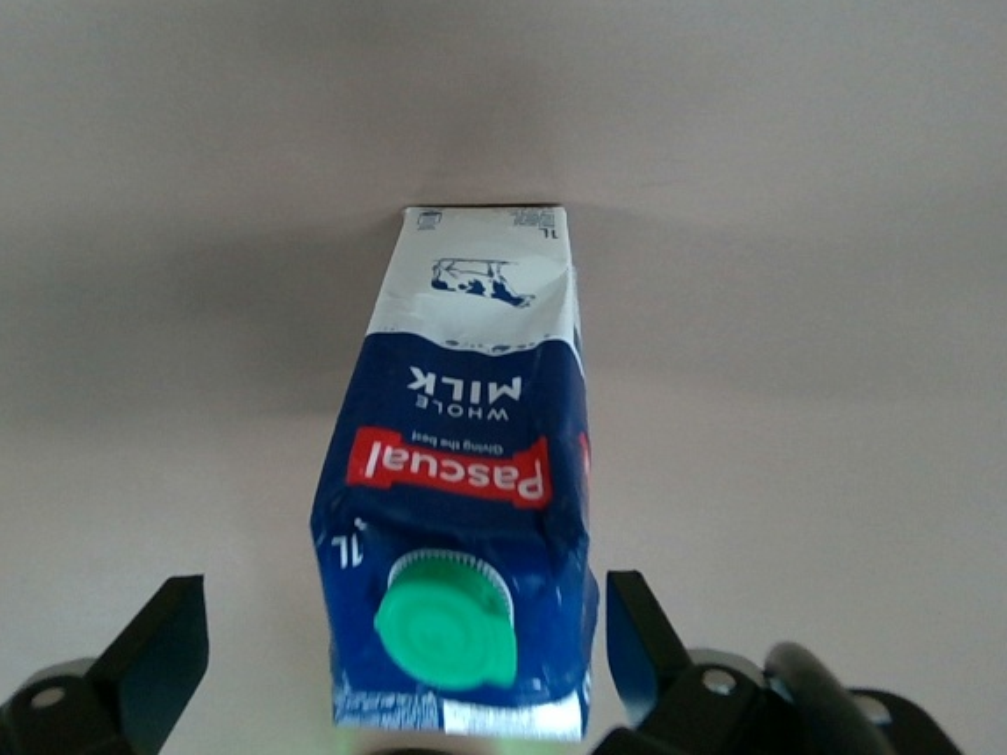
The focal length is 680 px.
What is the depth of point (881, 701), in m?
0.096
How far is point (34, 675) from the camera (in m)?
0.554
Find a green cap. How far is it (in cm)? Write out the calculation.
Pixel: (444, 615)
Edges: (374, 620), (511, 620)
Size in pixels = 511 - 374 = 137 px
True size ≈ 3.3 cm
Distance = focal length * true size / size in pixels = 680 * 3.3 / 137 = 16.4 cm
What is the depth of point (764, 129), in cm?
29.2
